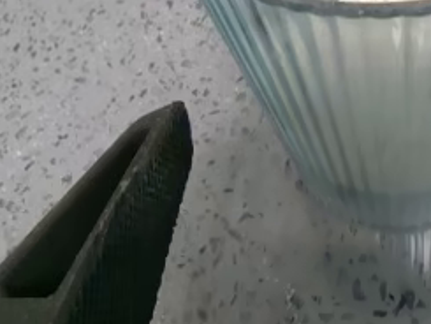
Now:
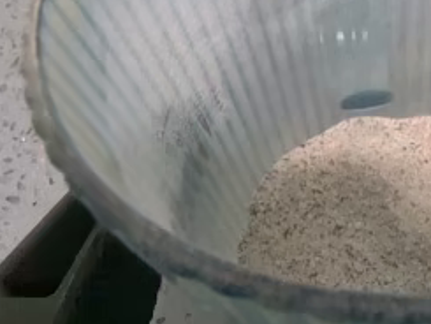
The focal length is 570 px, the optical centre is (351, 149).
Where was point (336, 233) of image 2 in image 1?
hidden
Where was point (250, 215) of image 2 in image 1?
hidden
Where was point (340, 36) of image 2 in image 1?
out of view
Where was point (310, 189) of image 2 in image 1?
hidden
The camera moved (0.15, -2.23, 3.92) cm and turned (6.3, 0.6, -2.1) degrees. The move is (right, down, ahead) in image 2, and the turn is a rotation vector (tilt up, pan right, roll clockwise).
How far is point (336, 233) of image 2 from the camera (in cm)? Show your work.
Match in image 1: hidden, so can't triangulate
Depth: about 15.5 cm
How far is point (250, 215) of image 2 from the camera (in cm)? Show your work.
Match in image 1: hidden, so can't triangulate
Depth: about 15.8 cm
